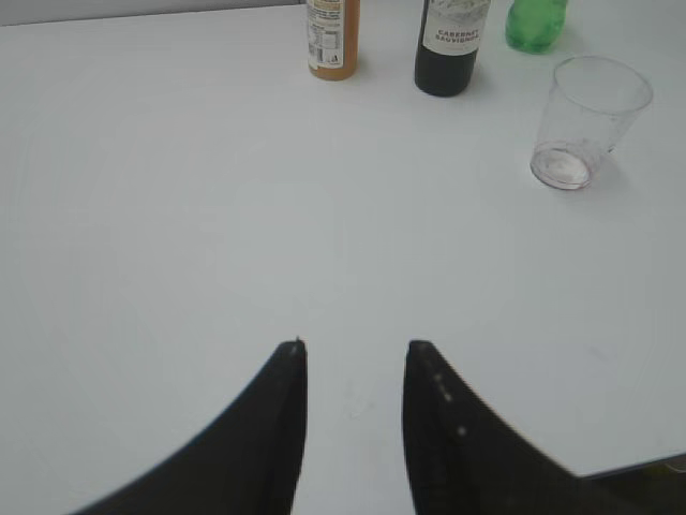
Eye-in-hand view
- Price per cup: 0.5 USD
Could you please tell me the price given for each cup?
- The price given is 0.5 USD per cup.
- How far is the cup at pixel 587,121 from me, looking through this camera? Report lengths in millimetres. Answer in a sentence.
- The estimated depth of the cup at pixel 587,121 from the camera is 387 millimeters.
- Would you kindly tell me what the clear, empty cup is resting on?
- The clear cup is on the white table.
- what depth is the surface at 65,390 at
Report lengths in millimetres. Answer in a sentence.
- The camera sees the surface at 65,390 at a depth of 311 millimeters.
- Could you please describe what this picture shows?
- A gripper with two black fingers points toward a mostly bare white table, with a clear cup, a dark wine bottle, a green bottle and an orange-brown bottle near the far edge.
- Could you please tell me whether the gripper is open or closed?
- The gripper is open, with a gap between its two fingers.
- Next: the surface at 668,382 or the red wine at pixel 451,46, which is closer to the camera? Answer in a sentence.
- Comparing the surface at 668,382 and the red wine at pixel 451,46, the smaller distance from the camera belongs to the surface at 668,382.
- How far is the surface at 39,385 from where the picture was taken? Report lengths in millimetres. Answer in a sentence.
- In camera coordinates, the surface at 39,385 has a depth of 312 millimeters.
